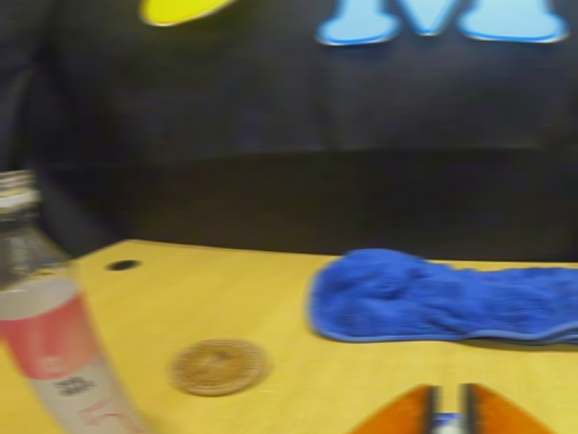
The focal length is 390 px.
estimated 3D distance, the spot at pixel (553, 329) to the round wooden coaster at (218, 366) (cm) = 29
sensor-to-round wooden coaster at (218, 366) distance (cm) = 30
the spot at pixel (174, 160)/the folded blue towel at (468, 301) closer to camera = folded blue towel at (468, 301)
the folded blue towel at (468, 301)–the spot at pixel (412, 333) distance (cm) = 7
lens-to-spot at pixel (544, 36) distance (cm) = 38
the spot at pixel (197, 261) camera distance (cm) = 63
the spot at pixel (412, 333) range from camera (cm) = 32
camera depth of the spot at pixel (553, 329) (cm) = 24
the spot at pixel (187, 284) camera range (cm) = 53
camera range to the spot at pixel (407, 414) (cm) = 11
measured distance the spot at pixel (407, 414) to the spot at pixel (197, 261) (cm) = 56
